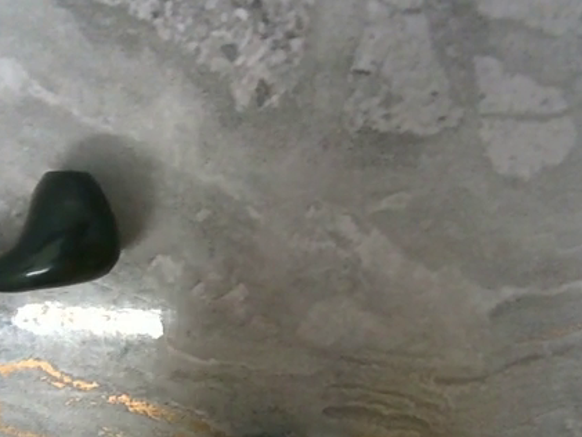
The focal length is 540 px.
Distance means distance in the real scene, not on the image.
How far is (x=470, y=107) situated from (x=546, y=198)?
0.02 m

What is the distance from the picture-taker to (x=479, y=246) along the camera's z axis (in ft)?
0.25

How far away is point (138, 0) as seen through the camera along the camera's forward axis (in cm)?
7.3

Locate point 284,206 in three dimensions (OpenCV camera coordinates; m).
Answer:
(-0.001, -0.002, 0.079)

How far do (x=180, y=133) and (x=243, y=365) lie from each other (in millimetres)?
39

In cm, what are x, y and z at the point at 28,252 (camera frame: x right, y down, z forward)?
(-3.7, 0.5, 7.5)

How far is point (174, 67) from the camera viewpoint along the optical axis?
7.5cm

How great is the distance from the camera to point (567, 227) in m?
0.07

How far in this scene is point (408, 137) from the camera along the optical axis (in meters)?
0.07

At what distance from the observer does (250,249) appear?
0.08 m

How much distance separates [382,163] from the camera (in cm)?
7.5

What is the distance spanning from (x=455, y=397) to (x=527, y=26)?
0.05m

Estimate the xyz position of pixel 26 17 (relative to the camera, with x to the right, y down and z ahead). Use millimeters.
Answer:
(-36, -28, 75)

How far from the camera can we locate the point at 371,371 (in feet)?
0.28

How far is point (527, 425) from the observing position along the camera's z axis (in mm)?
85

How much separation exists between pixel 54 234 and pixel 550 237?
0.07 meters
